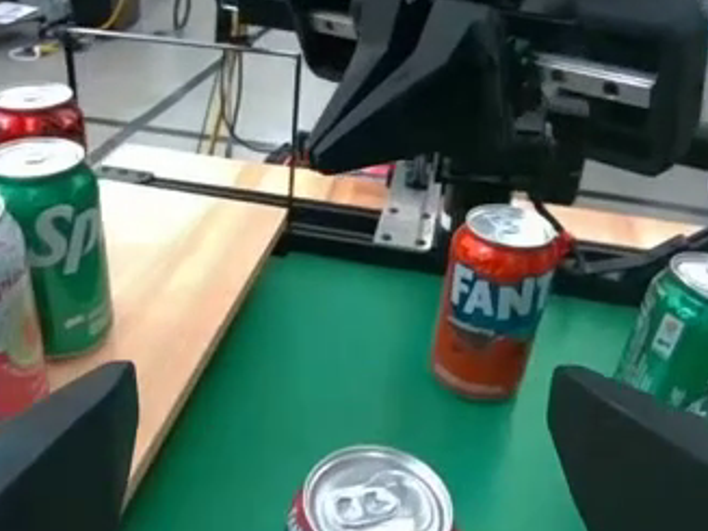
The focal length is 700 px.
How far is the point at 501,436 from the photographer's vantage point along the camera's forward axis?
1.527 ft

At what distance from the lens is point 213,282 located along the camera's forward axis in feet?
1.671

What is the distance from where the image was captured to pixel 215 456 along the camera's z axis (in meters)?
0.423

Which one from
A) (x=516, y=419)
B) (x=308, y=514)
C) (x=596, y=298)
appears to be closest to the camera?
(x=308, y=514)

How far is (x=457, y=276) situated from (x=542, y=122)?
0.601ft

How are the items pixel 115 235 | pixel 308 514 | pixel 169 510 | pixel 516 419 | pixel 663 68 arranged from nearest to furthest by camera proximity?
pixel 663 68
pixel 308 514
pixel 169 510
pixel 516 419
pixel 115 235

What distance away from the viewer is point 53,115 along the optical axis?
43.4cm

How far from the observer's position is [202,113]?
3269mm

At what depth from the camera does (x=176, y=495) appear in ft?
1.292

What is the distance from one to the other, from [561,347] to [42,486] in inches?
20.63

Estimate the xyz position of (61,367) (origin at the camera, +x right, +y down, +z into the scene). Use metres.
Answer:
(-0.176, 0.061, 0.405)

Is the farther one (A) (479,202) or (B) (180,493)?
(A) (479,202)

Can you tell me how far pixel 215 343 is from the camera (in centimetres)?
45.5

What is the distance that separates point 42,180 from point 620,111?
0.274m

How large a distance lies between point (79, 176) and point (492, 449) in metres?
0.300

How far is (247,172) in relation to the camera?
0.762 metres

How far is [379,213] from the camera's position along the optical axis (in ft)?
2.245

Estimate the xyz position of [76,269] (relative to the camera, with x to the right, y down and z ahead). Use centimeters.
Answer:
(-15.8, 0.2, 38.4)

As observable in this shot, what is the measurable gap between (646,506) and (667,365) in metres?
0.366

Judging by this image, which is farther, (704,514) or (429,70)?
(429,70)

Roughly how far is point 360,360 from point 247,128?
2.531 metres

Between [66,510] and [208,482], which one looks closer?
[66,510]

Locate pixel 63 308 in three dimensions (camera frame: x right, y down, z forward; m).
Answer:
(-0.168, 0.025, 0.391)
